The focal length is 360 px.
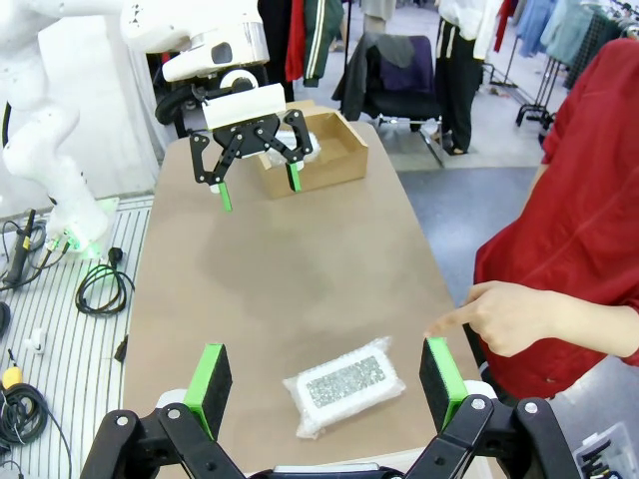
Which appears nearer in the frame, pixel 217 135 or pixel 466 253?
pixel 217 135

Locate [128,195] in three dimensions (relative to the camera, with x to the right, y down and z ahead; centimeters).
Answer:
(-118.5, -32.5, 202.2)

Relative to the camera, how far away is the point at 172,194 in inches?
32.39

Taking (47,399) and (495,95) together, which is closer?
(47,399)

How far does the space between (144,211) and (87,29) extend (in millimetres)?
1080

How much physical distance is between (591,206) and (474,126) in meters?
2.77

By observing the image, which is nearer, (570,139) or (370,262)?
(570,139)

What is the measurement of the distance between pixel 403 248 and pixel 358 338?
224 millimetres

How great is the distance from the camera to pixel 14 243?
807 mm

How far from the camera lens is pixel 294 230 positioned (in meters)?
0.75

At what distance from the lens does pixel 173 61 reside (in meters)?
0.32

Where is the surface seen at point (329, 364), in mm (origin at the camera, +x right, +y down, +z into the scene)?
(15, 169, 507)

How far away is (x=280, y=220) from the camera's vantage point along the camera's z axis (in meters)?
0.77

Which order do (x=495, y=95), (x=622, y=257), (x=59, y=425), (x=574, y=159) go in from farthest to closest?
(x=495, y=95) → (x=59, y=425) → (x=574, y=159) → (x=622, y=257)

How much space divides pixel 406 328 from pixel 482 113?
310.3 cm

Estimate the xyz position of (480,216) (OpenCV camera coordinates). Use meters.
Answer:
(1.003, -0.197, 2.111)

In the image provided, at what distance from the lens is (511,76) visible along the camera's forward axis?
3.58m

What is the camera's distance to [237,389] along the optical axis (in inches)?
20.98

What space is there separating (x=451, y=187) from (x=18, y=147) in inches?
90.25

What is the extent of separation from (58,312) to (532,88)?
455.7cm

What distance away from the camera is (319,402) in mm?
471

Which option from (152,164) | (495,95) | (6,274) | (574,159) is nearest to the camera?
(574,159)

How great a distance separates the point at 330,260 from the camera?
70.2 cm
